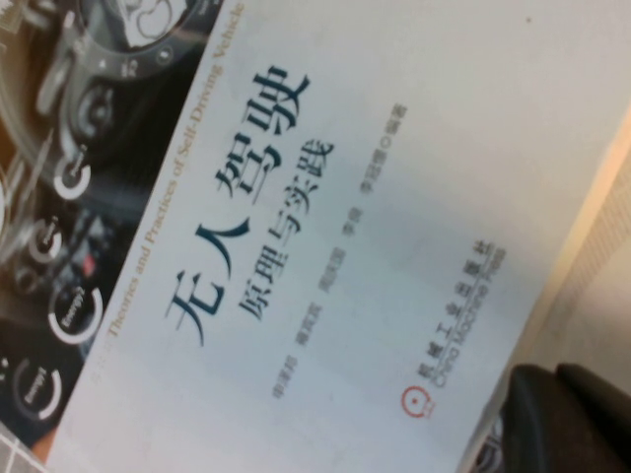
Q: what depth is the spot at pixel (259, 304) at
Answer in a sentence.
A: In camera coordinates, the spot at pixel (259, 304) has a depth of 14.9 centimeters.
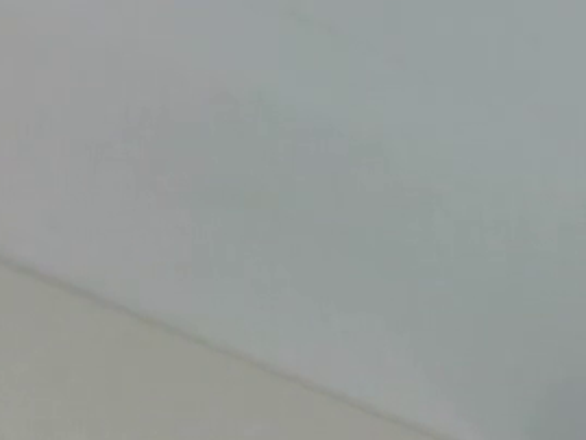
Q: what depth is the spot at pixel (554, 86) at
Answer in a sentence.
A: In camera coordinates, the spot at pixel (554, 86) has a depth of 60.4 centimeters.
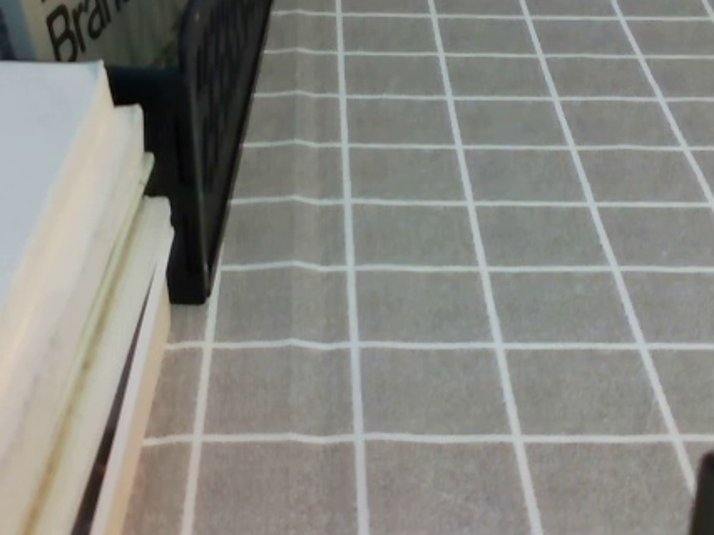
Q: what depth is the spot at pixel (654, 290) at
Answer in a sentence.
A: In camera coordinates, the spot at pixel (654, 290) has a depth of 36.7 centimeters.
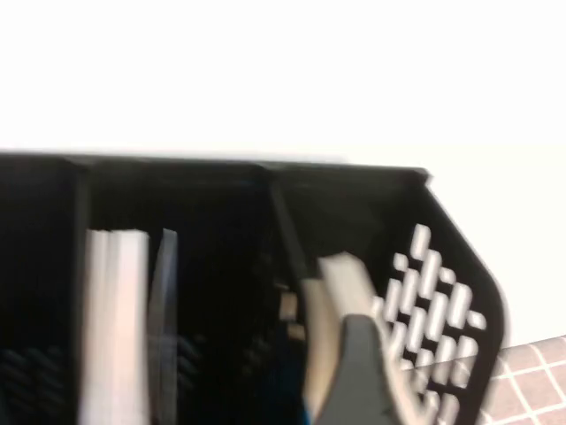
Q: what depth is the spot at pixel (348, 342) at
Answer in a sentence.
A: In camera coordinates, the spot at pixel (348, 342) has a depth of 9.6 centimeters.
